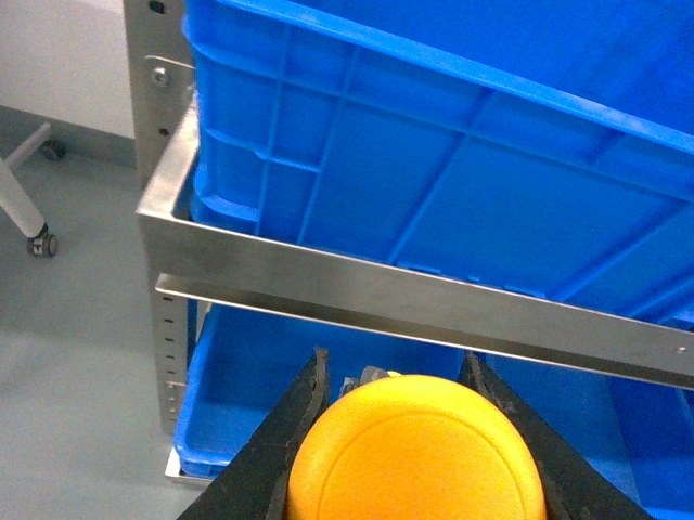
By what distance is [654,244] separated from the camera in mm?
277

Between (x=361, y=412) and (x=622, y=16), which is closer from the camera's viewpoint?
(x=361, y=412)

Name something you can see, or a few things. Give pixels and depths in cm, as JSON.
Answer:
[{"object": "yellow button", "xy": [412, 451], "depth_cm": 6.2}, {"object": "blue box", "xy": [455, 164], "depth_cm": 22.9}]

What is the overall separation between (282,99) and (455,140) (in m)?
0.087

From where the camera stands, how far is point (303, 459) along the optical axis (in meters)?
0.066

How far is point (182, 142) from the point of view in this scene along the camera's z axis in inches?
11.79

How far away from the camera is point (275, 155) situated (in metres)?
0.231

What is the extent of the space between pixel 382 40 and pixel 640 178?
156 millimetres

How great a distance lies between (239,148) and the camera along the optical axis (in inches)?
9.06

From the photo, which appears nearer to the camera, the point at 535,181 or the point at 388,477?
the point at 388,477

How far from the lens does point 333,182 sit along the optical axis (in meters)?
0.246

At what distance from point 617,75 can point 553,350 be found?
0.329 meters

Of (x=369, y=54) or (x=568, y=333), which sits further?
(x=568, y=333)

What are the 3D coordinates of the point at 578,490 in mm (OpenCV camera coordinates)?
(32, 31, 62)

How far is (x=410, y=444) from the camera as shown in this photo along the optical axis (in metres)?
0.062

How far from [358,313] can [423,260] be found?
0.246 ft

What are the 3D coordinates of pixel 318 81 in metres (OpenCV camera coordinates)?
(-0.017, -0.085, 0.195)

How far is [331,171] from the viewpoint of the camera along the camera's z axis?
0.239 metres
